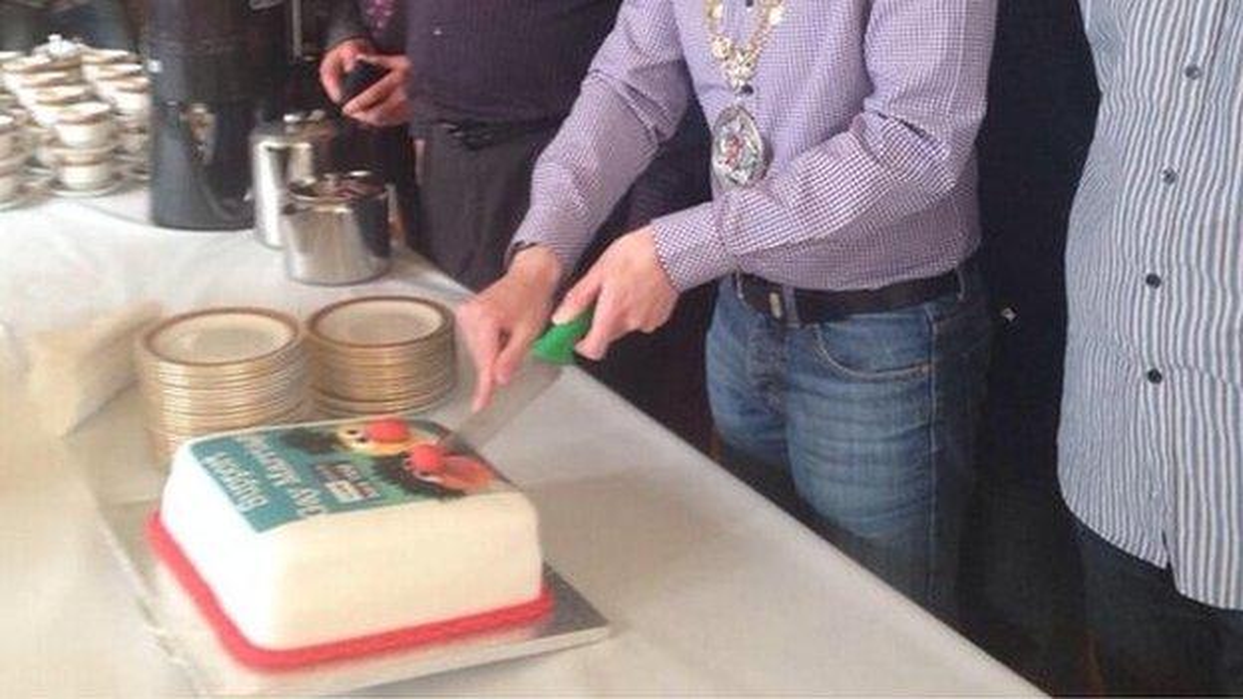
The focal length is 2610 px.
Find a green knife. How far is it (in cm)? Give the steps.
Position in the image: (520, 385)
Endpoints: (447, 453), (590, 315)
Size in pixels = √((590 − 447)² + (453 − 315)²) = 199 px
True size ≈ 19.3 cm
Distance from the camera = focal length × true size / size in pixels = 2610 × 19.3 / 199 = 253.1 cm
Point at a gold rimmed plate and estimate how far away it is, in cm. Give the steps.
Position in the image: (222, 337)
Endpoints: (142, 343), (299, 331)
Size in pixels = √((299 − 142)² + (343 − 331)²) = 157 px
True size ≈ 15.8 cm
Distance from the camera = focal length × true size / size in pixels = 2610 × 15.8 / 157 = 262.7 cm
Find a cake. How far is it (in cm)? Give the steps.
Position in the image: (347, 542)
Endpoints: (148, 526), (538, 554)
Size in pixels = √((538 − 148)² + (554 − 526)²) = 391 px
True size ≈ 33.2 cm
Distance from the camera = focal length × true size / size in pixels = 2610 × 33.2 / 391 = 221.6 cm
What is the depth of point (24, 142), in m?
3.320
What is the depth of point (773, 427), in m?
2.859
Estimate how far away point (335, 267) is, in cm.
299.5
